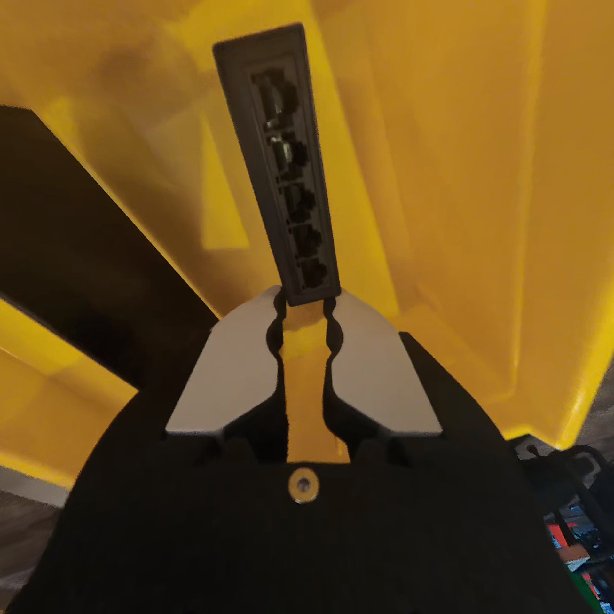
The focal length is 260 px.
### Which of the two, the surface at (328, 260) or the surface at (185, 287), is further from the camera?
surface at (185, 287)

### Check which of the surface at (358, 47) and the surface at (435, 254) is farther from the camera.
surface at (435, 254)

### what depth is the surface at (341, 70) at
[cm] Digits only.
10.9

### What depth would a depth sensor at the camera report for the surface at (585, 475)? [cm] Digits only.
112.7

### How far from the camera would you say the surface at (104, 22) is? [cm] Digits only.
7.9

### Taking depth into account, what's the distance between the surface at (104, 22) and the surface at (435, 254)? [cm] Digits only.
15.2

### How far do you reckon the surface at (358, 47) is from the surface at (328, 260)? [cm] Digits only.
8.9

